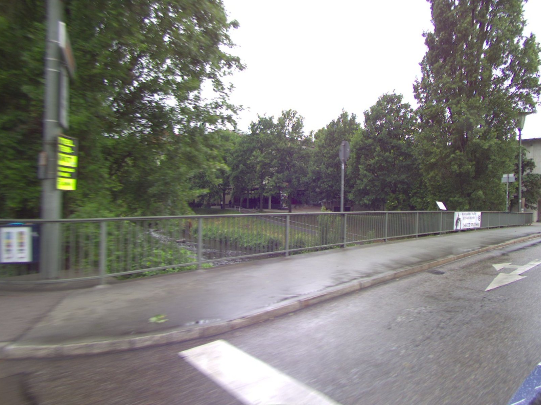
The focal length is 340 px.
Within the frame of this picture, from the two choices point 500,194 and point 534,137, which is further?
point 534,137

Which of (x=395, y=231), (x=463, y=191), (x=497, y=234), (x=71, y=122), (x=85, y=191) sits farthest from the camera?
(x=463, y=191)

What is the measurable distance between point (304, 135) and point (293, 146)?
20.7ft

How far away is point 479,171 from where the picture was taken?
29981 mm

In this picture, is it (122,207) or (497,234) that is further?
(497,234)

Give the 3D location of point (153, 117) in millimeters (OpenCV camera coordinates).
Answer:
(-2751, -1923, 7935)

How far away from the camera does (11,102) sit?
6.72m

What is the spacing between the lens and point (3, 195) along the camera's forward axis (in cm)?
745

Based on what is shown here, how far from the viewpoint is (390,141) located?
106 ft

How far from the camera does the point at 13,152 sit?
657 cm

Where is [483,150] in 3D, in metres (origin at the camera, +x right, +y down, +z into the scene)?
(16.70, -3.92, 25.75)

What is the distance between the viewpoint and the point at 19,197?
6.67 metres

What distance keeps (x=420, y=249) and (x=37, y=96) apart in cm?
959

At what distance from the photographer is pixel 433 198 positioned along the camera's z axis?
30.0 m

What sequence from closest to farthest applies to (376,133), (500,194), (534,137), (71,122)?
1. (71,122)
2. (500,194)
3. (376,133)
4. (534,137)

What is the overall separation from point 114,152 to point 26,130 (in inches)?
89.9

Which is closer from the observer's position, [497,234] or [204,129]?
[204,129]

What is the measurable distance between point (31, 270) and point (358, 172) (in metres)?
31.4

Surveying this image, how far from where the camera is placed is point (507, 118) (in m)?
27.1

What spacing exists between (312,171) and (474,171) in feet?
57.6

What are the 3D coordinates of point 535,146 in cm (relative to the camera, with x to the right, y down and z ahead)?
(3157, -641, 3908)

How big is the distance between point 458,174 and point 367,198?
28.1ft

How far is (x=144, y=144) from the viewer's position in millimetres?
7757
